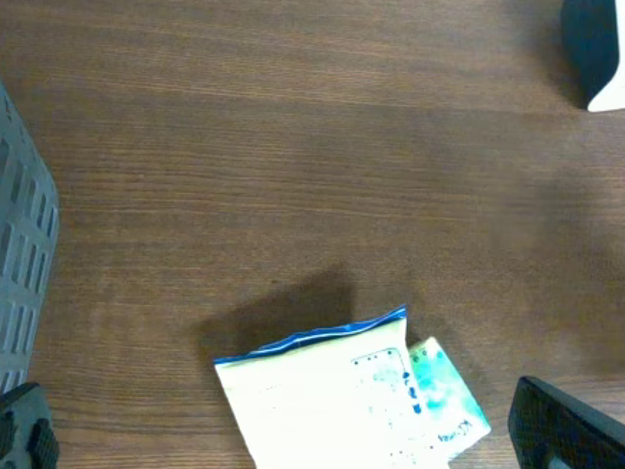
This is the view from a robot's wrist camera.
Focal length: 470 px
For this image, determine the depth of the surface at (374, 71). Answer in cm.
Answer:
It's roughly 43.0 cm from the lens.
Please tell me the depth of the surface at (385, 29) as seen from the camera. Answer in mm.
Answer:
445 mm or so.
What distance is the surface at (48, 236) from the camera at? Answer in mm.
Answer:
324 mm or so.
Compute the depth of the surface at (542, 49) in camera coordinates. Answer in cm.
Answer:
Its depth is about 46.5 cm.
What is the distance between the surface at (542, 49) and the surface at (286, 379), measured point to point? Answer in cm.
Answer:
I get 39.6 cm.
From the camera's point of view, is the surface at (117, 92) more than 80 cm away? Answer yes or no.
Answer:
no
